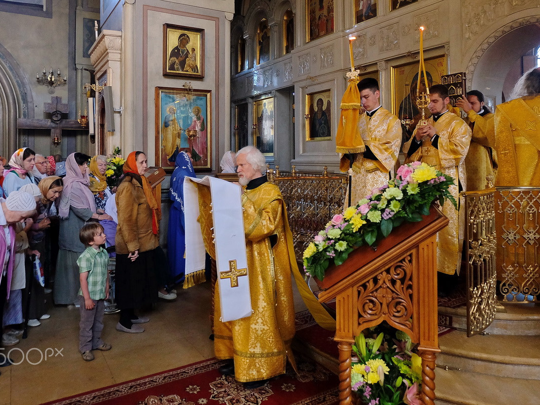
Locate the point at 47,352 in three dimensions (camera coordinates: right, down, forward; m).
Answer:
(-2.00, 1.35, 3.90)

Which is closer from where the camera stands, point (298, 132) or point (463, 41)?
point (463, 41)

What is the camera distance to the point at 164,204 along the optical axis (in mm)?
6677

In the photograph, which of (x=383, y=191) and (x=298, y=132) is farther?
(x=298, y=132)

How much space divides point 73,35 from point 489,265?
11.9 m

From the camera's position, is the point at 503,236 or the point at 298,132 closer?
the point at 503,236

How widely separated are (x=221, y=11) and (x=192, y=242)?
500 cm

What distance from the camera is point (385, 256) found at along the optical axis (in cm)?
231

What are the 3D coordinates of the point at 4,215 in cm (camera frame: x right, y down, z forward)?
(-205, 10, 335)

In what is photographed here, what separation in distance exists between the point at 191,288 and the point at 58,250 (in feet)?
5.83

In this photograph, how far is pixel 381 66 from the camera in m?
8.97

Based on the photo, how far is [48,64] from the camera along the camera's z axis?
37.4ft

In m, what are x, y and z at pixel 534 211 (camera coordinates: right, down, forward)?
(2.17, 0.08, 3.58)

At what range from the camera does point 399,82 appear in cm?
872

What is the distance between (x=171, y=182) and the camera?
6190mm

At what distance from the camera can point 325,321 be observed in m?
3.37

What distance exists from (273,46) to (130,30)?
6.65 meters

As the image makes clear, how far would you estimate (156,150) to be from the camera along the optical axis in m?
6.61

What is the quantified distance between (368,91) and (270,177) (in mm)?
2538

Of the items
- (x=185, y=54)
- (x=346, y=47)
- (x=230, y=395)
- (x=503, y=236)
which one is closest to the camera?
(x=230, y=395)

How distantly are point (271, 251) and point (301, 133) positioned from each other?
27.4 ft

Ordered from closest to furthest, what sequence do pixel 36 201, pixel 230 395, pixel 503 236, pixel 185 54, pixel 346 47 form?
pixel 230 395 → pixel 503 236 → pixel 36 201 → pixel 185 54 → pixel 346 47

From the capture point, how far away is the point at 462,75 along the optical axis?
4.27 metres
